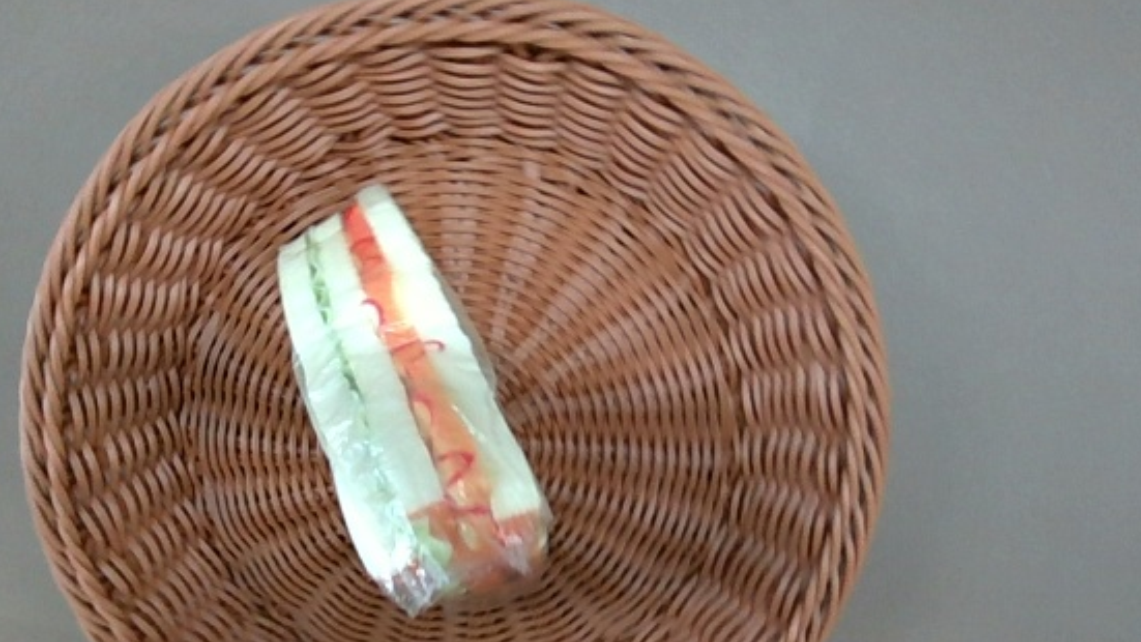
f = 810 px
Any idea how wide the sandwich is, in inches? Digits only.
2.1
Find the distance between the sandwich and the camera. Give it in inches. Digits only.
8.6
